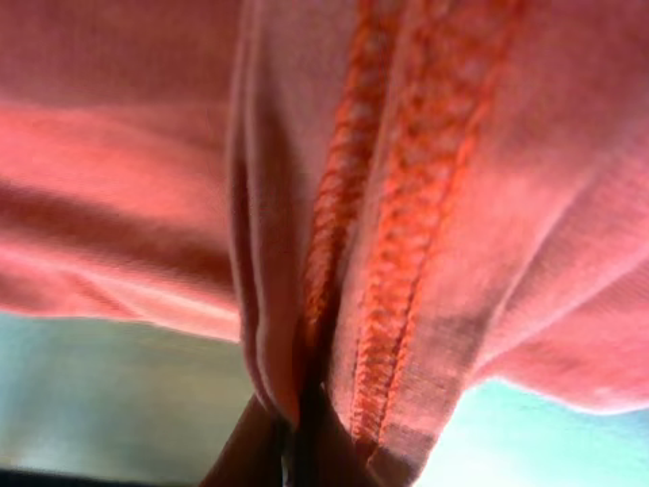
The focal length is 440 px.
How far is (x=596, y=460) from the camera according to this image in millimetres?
223

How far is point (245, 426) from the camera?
70mm

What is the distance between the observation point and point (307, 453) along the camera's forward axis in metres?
0.064

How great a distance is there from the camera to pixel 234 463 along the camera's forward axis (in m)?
0.059

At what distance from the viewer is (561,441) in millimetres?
210

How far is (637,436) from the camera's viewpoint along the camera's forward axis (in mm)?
204
